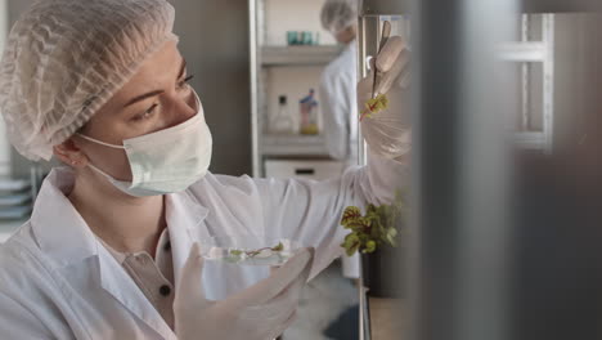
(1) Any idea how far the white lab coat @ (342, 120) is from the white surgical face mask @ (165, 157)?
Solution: They're about 2.0 metres apart.
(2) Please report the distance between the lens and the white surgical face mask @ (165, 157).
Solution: It's roughly 1.2 metres from the lens.
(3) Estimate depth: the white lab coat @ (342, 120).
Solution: I'd estimate 3.2 metres.
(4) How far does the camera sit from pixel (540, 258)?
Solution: I'd estimate 0.5 metres.
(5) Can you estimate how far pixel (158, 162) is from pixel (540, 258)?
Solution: Looks like 0.8 metres.
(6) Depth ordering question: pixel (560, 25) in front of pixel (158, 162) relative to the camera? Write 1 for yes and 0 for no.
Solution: 1
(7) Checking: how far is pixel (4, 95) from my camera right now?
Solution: Roughly 1.2 metres from the viewpoint.
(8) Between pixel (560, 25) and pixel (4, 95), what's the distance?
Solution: Approximately 0.8 metres.
